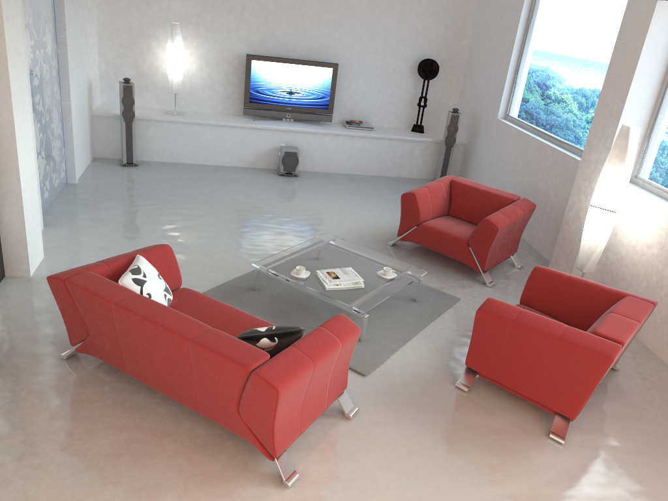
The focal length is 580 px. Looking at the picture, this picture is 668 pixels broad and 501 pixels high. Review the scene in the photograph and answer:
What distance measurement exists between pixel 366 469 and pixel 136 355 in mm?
1520

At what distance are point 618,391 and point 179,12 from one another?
7.26m

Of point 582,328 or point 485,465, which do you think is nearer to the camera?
point 485,465

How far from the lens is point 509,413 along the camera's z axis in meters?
4.01

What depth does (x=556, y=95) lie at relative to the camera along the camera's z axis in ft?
22.5

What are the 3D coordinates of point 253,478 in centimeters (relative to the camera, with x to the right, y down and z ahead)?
(-45, 127, 322)

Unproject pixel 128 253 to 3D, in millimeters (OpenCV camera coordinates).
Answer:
(-1439, 21, 4045)

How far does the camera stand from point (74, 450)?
10.7 ft

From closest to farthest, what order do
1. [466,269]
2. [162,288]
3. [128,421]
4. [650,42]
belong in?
[128,421] < [162,288] < [650,42] < [466,269]

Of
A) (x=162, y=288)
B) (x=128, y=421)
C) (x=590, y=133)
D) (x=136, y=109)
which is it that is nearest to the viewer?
(x=128, y=421)

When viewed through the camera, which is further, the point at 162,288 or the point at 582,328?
the point at 582,328

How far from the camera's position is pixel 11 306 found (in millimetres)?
4508

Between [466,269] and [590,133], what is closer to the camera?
[590,133]

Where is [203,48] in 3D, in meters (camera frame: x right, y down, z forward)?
(-1.89, -2.94, 8.42)

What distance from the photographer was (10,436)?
10.8 ft

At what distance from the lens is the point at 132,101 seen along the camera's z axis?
7.68 metres

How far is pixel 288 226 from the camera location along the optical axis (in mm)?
6703

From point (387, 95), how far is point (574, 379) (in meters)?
6.39

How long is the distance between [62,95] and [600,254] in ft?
19.9

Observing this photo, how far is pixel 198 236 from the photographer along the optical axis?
6.14m

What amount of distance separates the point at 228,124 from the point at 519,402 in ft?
19.0

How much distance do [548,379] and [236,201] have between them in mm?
4569

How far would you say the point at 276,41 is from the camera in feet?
28.0
